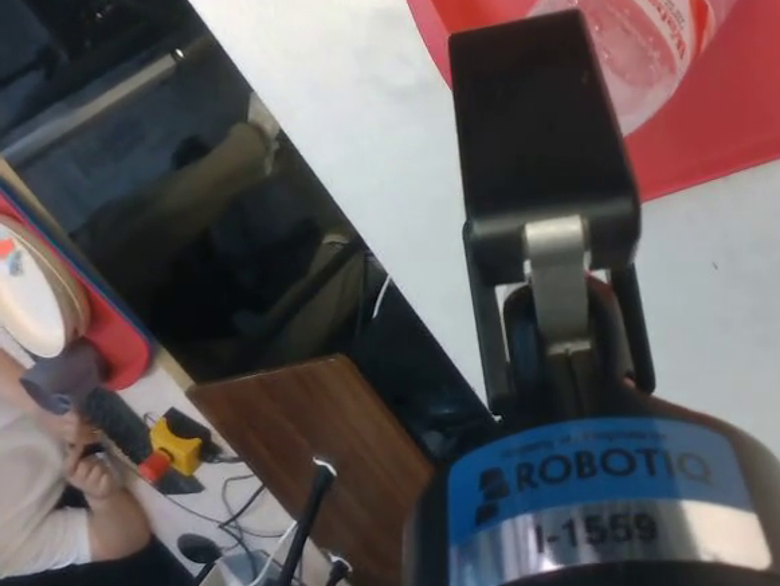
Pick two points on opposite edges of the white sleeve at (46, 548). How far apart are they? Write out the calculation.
Real size ≈ 10.1 cm
Edges: (41, 523), (50, 569)
Apparent size = √((50 - 41)² + (569 - 523)²) = 47 px
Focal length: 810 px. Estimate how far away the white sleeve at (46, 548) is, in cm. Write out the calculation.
Distance from the camera = focal length · real size / apparent size = 810 · 10.1 / 47 = 174.1 cm
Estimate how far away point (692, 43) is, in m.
0.334
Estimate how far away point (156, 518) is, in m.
1.721
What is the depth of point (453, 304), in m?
0.727
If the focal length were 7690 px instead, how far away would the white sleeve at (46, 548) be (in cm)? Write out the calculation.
Distance from the camera = focal length · real size / apparent size = 7690 · 10.1 / 47 = 1652.5 cm
